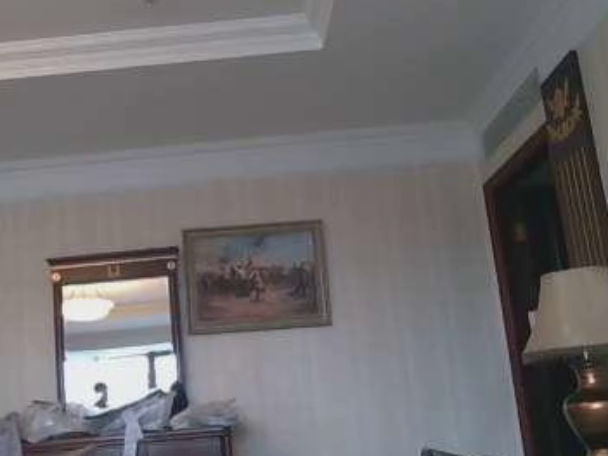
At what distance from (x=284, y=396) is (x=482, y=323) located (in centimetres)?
117.8

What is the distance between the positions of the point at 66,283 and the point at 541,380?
2.63m

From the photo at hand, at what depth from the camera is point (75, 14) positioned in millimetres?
2875

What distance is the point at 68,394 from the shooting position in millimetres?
3526

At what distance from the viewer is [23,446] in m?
3.05

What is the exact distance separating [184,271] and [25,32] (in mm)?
1510

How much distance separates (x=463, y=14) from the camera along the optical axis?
312.0 cm

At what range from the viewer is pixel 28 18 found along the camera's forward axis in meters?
2.83

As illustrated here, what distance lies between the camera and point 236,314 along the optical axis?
148.60 inches

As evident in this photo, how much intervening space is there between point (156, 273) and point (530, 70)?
215.7cm

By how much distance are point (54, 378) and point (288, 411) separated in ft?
4.29

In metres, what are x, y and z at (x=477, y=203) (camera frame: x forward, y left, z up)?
(4.085, -0.989, 0.129)

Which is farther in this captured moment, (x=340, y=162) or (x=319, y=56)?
(x=340, y=162)

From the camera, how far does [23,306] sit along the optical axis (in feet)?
12.07

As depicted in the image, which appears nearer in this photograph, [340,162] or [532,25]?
[532,25]

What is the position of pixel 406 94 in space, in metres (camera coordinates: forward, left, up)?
(3.771, -0.530, 0.695)

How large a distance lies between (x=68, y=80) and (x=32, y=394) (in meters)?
1.70

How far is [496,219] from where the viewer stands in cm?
393.0

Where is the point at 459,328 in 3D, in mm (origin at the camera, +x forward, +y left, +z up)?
(3865, -865, -568)

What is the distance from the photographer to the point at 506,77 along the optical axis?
11.885 ft
